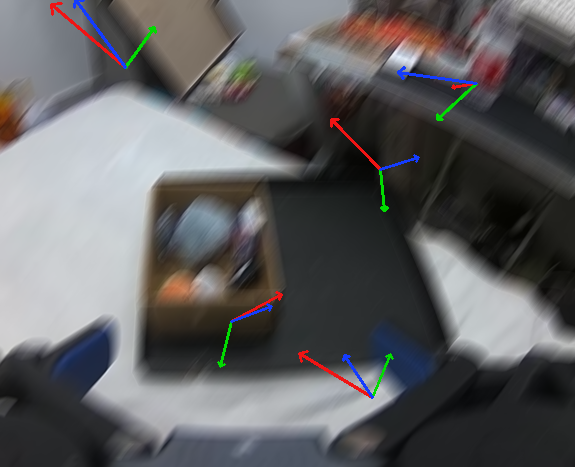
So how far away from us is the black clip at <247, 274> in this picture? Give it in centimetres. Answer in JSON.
{"answer_cm": 48}
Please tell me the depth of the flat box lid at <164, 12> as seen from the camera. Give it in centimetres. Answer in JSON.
{"answer_cm": 84}
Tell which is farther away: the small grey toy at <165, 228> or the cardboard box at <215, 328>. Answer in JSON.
{"answer": "small grey toy"}
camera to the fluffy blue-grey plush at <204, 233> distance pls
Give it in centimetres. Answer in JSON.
{"answer_cm": 47}
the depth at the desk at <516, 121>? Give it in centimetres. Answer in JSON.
{"answer_cm": 53}
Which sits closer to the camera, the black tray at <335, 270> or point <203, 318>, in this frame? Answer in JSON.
{"answer": "point <203, 318>"}
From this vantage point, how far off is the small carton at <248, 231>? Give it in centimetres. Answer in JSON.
{"answer_cm": 49}
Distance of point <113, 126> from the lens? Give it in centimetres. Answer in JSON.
{"answer_cm": 74}
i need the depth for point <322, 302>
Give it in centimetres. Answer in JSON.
{"answer_cm": 51}
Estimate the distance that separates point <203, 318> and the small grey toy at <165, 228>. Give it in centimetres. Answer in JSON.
{"answer_cm": 14}
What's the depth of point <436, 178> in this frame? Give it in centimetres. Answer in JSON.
{"answer_cm": 90}
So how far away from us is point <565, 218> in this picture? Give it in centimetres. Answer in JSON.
{"answer_cm": 80}
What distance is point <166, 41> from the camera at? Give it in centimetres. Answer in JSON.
{"answer_cm": 85}
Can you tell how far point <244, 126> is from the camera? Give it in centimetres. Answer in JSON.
{"answer_cm": 84}
